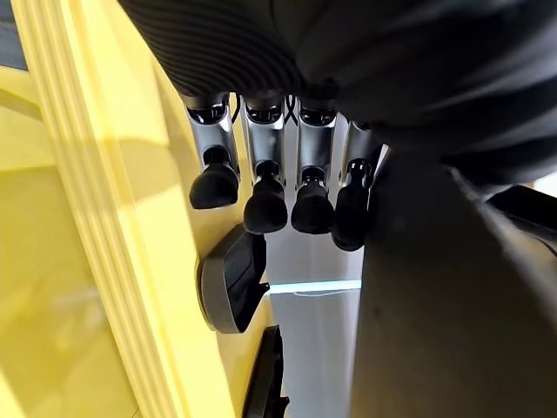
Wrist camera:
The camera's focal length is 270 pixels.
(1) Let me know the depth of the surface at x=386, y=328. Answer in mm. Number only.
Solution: 84
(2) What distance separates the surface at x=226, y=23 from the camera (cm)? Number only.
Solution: 6.5
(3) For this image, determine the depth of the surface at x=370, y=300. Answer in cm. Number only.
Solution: 9.5
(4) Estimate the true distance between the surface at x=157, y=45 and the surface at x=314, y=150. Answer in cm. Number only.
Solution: 7.5
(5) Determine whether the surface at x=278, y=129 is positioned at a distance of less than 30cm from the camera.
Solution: yes
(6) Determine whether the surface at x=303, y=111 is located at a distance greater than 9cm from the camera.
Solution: yes
